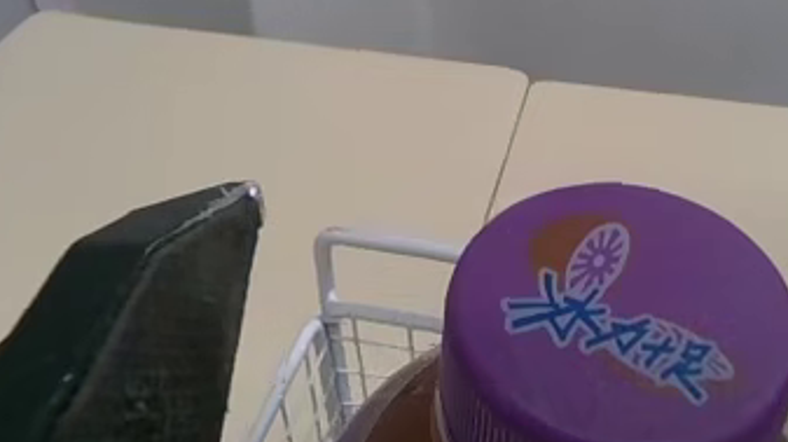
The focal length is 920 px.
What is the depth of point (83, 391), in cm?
6.1
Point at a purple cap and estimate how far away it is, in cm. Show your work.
Position in the image: (620, 330)
Edges: (444, 330), (781, 426)
Size in the image = sqrt((781 - 444)**2 + (426 - 330)**2) = 350 px
Real size ~ 2.6 cm
Depth = focal length * real size / size in the image = 920 * 2.6 / 350 = 6.8 cm
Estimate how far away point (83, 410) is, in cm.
6.1
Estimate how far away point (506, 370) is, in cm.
6.6
